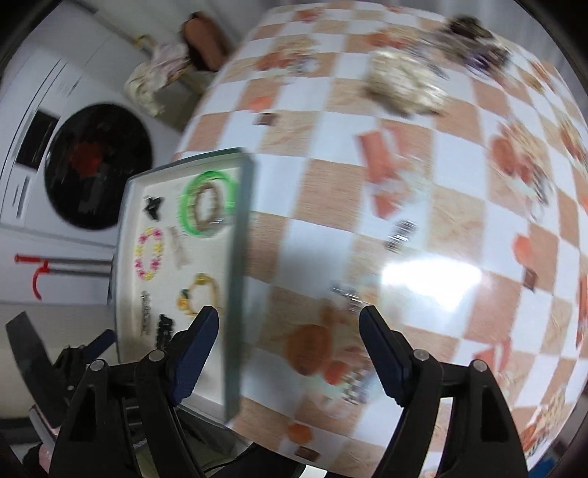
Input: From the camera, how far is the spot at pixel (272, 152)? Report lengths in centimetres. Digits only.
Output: 23.6
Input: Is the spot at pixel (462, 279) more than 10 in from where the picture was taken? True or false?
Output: false
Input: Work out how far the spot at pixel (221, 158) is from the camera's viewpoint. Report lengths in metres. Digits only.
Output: 0.225
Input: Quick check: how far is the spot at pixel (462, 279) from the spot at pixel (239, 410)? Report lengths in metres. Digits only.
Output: 0.270
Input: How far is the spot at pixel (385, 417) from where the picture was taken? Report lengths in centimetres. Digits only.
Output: 16.2
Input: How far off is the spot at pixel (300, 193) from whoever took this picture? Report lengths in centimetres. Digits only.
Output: 22.0
